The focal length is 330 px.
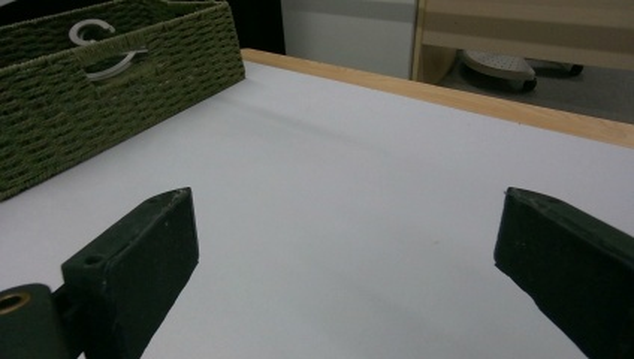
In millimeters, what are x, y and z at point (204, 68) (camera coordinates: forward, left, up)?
(491, 170, 168)

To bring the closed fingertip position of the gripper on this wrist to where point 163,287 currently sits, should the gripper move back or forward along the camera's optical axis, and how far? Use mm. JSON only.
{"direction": "back", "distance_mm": 38}

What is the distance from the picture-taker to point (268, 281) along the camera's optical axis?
0.250 meters

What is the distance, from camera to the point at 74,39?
0.544 meters

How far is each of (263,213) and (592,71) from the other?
2.146 metres

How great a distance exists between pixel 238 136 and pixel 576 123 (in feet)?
1.387

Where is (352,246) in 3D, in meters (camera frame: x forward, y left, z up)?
(0.270, -0.030, -0.056)

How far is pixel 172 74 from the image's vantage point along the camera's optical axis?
45.7cm

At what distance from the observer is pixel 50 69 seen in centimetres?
34.9

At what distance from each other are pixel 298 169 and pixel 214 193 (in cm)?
9.1

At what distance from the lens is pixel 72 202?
345 mm

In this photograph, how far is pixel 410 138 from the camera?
1.249 ft

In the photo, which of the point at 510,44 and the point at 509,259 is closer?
the point at 509,259

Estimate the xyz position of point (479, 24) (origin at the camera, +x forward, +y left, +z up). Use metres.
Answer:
(1.241, -0.626, 0.594)

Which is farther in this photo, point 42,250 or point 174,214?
point 42,250

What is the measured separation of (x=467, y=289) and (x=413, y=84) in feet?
1.222

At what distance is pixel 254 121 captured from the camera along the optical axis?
0.443m

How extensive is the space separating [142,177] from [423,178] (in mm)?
308

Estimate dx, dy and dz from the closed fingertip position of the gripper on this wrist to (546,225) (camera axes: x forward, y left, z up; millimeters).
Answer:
(-37, -45, -4)

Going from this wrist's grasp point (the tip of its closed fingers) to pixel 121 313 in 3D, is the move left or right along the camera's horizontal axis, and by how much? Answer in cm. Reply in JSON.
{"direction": "left", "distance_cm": 4.5}

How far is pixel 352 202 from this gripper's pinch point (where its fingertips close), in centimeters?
19.9

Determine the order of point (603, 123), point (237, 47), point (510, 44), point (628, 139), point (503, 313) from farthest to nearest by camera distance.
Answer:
point (510, 44) → point (237, 47) → point (603, 123) → point (628, 139) → point (503, 313)

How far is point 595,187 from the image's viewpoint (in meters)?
0.295

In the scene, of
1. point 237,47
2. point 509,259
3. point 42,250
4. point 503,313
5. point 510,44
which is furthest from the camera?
point 510,44

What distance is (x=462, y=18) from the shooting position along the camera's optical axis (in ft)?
4.152

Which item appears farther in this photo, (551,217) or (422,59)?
(422,59)

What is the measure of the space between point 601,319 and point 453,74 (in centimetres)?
201.0
